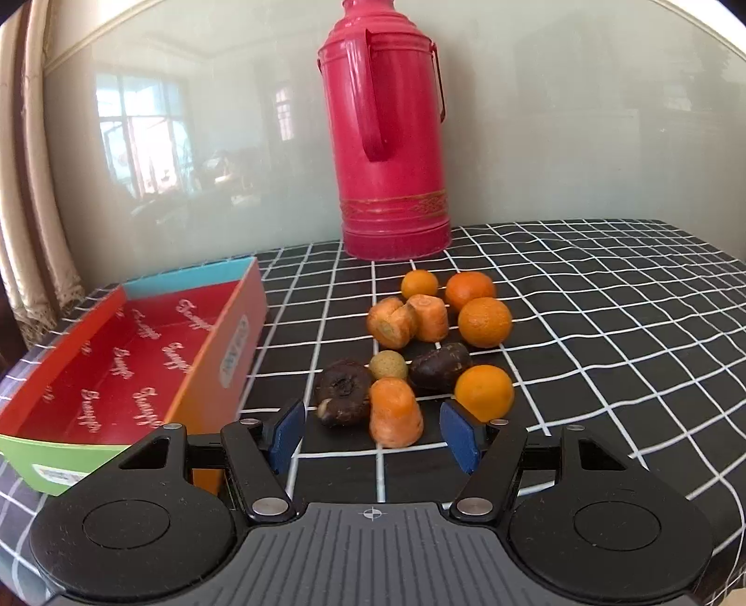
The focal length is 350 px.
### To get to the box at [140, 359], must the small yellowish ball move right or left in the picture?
Left.

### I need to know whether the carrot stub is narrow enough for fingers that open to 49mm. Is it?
Yes.

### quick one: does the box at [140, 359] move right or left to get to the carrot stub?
Right.

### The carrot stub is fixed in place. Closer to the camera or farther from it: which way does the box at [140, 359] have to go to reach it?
Closer.

